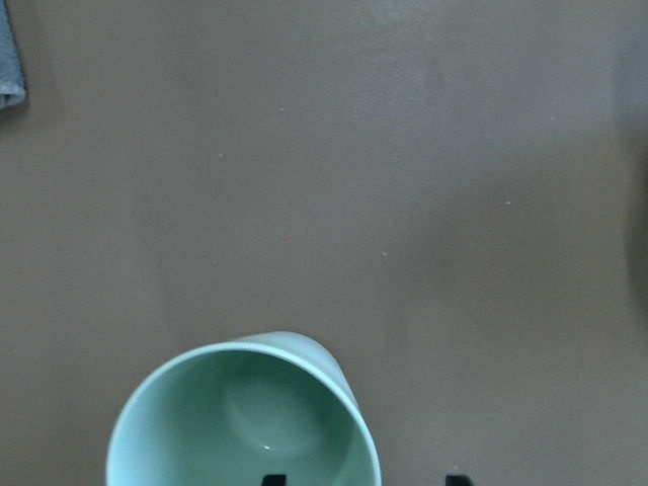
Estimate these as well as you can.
Seen from the camera, the surface at (369, 380) lies at a depth of two hundred twelve millimetres.
The direct distance between the surface at (369, 380) and the surface at (590, 447) works out to one hundred two millimetres.
The depth of the surface at (361, 338) is two hundred thirteen millimetres.
From where the picture was taken, the surface at (627, 246) is about two hundred eight millimetres away.
In camera coordinates, the surface at (226, 27) has a depth of two hundred nineteen millimetres.
The surface at (590, 447) lies at roughly two hundred seven millimetres from the camera.
The surface at (172, 351) is at a depth of two hundred eighteen millimetres.
